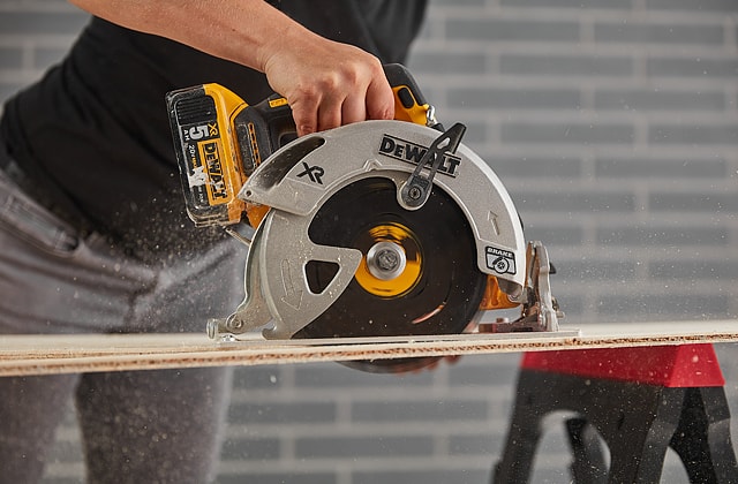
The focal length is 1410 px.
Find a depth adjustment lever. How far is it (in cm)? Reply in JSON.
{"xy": [435, 159], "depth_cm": 125.9}
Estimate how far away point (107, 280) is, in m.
1.623
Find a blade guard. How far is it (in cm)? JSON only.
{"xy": [324, 179], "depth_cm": 124.9}
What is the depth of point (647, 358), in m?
1.215
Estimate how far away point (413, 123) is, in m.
1.272
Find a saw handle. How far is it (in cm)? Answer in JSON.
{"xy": [281, 123], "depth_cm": 130.2}
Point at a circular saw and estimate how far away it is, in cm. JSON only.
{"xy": [358, 224], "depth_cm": 127.2}
